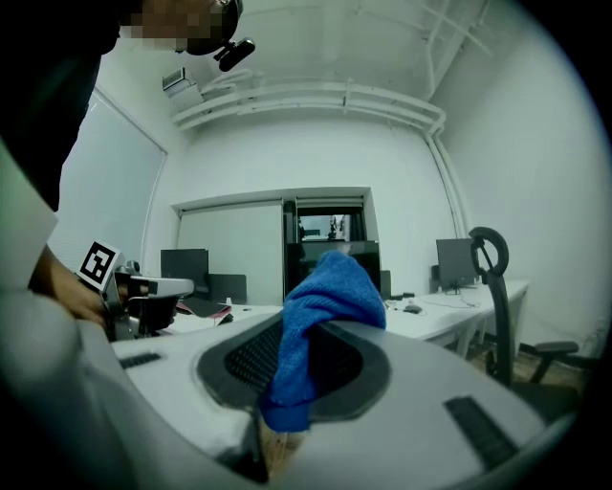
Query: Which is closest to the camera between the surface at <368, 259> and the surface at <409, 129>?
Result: The surface at <368, 259> is the nearer one.
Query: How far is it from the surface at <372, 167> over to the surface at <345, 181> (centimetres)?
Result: Estimated: 36 centimeters.
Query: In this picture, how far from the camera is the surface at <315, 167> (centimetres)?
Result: I'd estimate 131 centimeters.
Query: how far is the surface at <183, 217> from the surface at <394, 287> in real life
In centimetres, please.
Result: They're about 237 centimeters apart.
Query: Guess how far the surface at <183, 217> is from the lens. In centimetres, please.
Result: It's 147 centimeters away.
